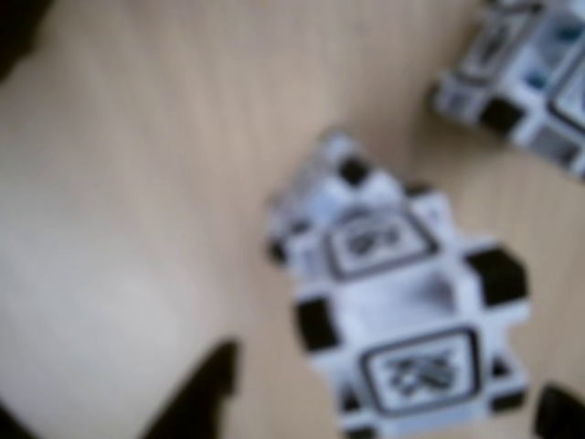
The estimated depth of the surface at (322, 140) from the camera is 132 mm.
